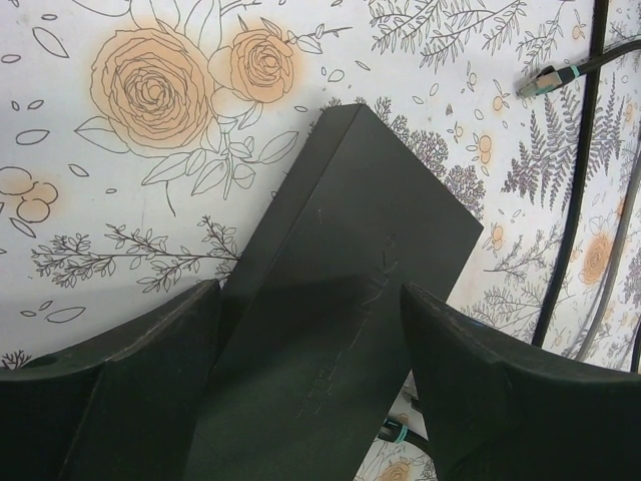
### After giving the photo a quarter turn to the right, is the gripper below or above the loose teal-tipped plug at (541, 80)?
Above

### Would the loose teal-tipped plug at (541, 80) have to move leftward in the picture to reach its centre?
Yes

